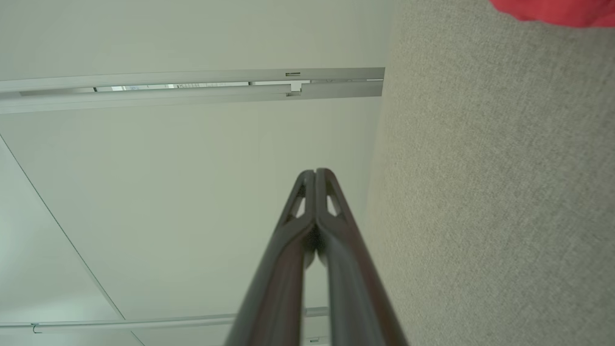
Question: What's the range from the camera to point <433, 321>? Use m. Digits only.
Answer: 0.281

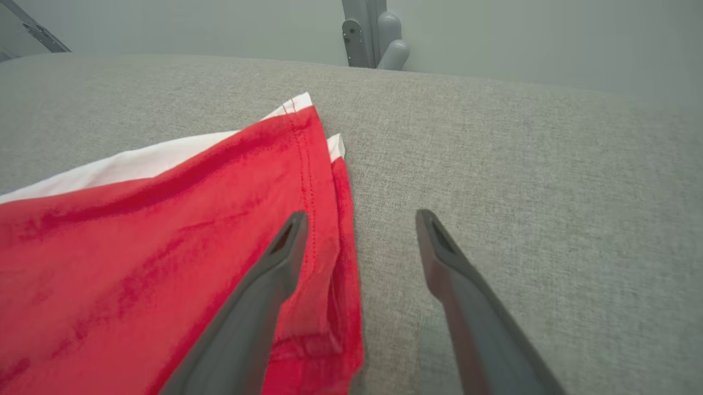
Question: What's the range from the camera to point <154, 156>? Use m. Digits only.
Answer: 0.173

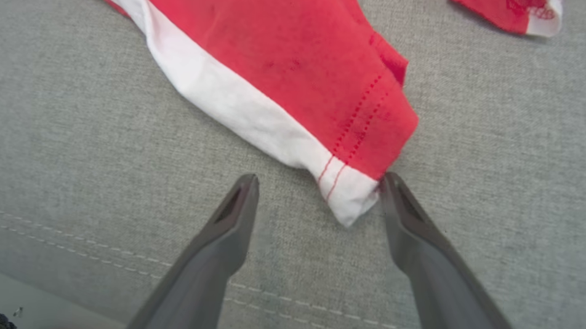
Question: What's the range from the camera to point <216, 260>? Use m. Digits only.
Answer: 0.078

